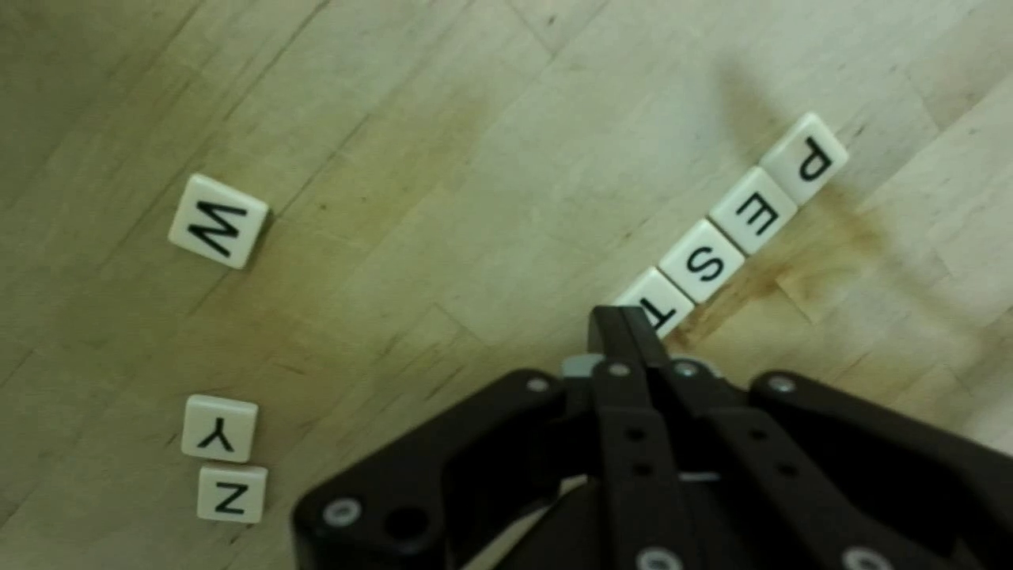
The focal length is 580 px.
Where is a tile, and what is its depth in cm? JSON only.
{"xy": [219, 214], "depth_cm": 14.4}
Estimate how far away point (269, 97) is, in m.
0.139
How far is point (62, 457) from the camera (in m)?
0.168
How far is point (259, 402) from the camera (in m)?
0.169
